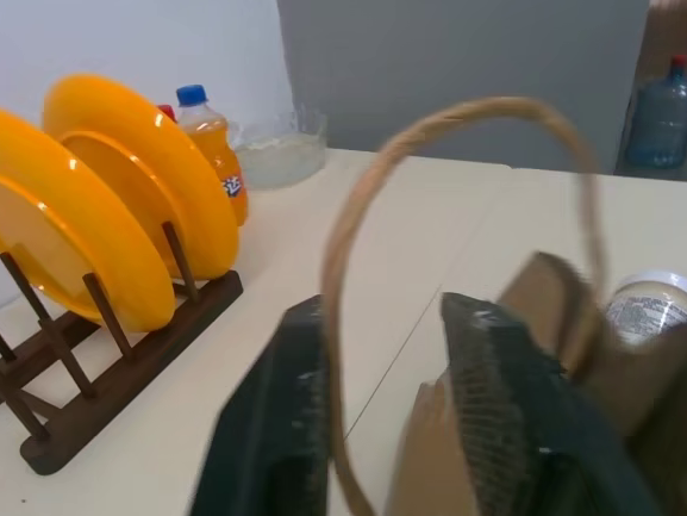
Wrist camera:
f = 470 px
[request] Calculate the distance from the spot at pixel (230, 411) to the spot at pixel (249, 20). Answer in cm. Round it. Leave out the unit.
[reply] 74
[request] Calculate the distance from the spot at pixel (512, 194) to the spot at pixel (14, 162). Answer in cm. Round it. Leave out the unit.
[reply] 46
[request] Calculate the distance from the spot at pixel (260, 148) to the spot at pixel (43, 240). Answer in cm. Round it. Leave out the unit.
[reply] 33
[request] Say the depth of the spot at pixel (230, 411). Answer in cm. Round it. Leave out the unit.
[reply] 7
[request] Out of the spot at pixel (249, 20) and the spot at pixel (14, 162), which is closer in?
[reply] spot at pixel (14, 162)
